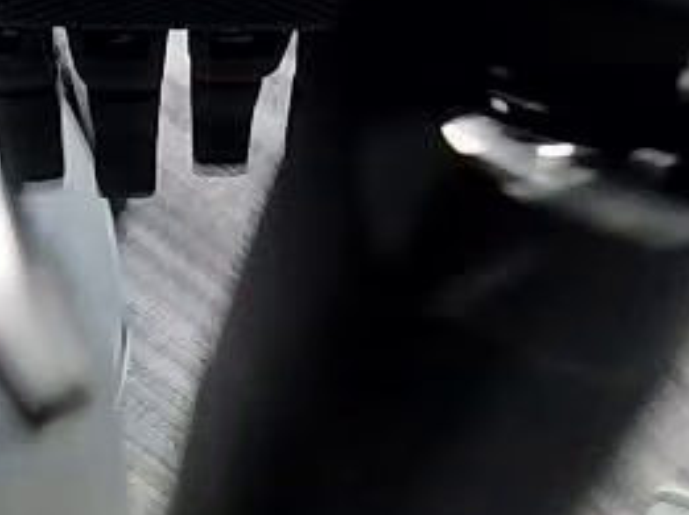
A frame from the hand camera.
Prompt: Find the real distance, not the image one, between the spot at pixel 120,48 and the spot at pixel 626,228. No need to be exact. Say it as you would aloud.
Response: Eight centimetres.

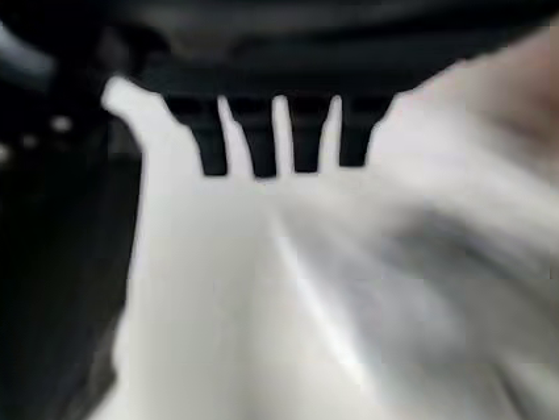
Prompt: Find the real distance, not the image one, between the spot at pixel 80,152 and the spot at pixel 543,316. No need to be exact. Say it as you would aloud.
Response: Twenty-three centimetres.

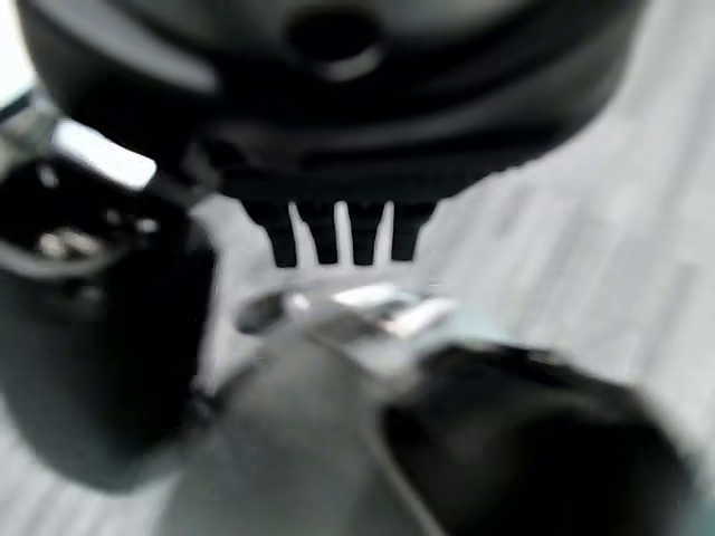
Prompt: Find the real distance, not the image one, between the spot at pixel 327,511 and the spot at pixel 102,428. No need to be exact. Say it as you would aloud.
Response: Nine centimetres.

